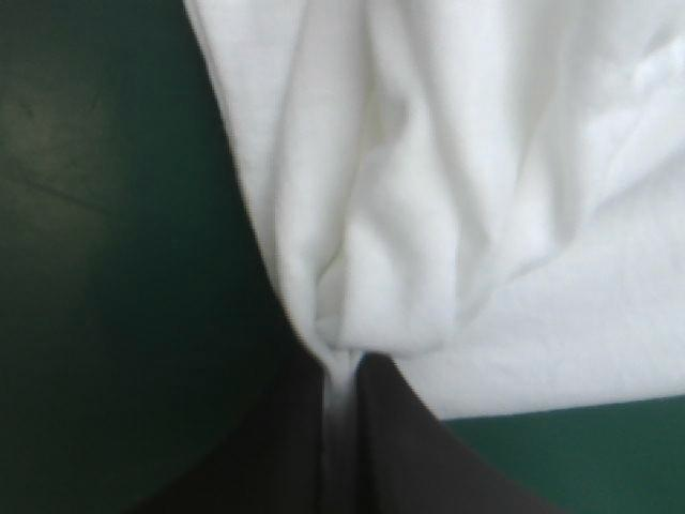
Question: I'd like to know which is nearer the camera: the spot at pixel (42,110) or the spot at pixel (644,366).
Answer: The spot at pixel (42,110), by the look of it.

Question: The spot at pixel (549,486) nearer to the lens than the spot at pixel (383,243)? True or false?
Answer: false

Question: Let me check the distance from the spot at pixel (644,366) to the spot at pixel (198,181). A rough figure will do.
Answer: Around 11 cm.

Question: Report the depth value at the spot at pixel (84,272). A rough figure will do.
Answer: Roughly 11 cm from the viewpoint.

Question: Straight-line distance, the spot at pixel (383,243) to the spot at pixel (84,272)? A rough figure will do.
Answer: Close to 6 cm.

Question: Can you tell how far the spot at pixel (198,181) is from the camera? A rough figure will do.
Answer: Close to 10 cm.

